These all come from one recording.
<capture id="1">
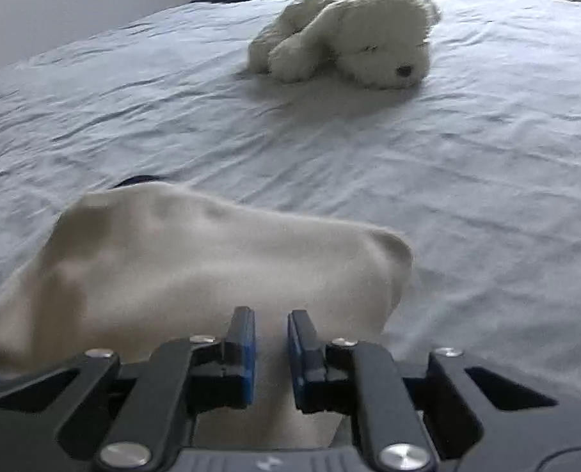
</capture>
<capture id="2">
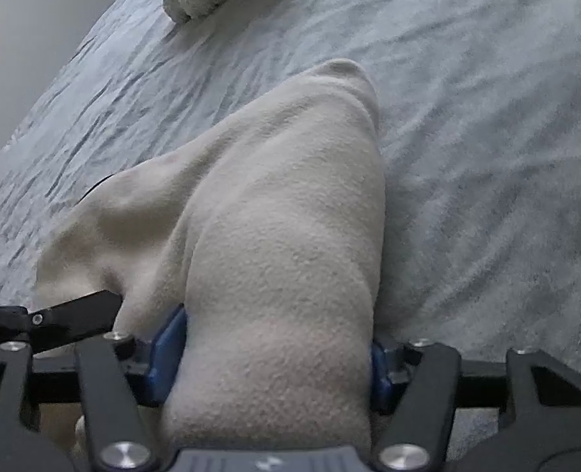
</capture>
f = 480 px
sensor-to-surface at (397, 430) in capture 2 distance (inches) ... 2.6
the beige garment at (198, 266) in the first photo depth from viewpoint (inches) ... 7.6
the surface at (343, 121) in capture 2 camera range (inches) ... 6.6
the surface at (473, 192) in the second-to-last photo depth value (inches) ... 13.1
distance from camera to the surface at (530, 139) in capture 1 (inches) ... 15.5
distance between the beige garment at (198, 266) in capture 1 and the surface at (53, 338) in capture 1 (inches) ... 3.3
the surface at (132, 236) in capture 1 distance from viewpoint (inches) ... 9.3
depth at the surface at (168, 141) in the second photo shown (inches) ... 14.9
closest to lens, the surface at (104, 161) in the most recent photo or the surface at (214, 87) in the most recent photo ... surface at (214, 87) in the most recent photo
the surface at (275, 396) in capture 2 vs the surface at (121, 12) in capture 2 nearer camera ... surface at (275, 396) in capture 2
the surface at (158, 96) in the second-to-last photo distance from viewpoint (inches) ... 23.6
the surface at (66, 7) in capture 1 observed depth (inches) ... 64.2
